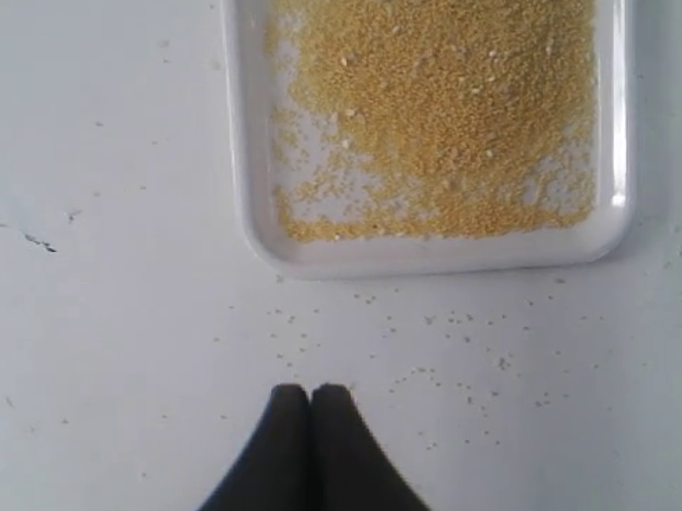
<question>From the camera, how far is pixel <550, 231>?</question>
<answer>341 mm</answer>
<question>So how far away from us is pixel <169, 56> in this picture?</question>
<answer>294 mm</answer>
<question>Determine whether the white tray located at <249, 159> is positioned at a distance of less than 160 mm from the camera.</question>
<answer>no</answer>
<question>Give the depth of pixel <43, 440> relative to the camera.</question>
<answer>291 mm</answer>
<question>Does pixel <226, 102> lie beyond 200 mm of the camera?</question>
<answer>yes</answer>
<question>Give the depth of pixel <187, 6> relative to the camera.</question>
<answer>294 mm</answer>
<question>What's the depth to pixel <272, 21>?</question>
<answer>302 mm</answer>
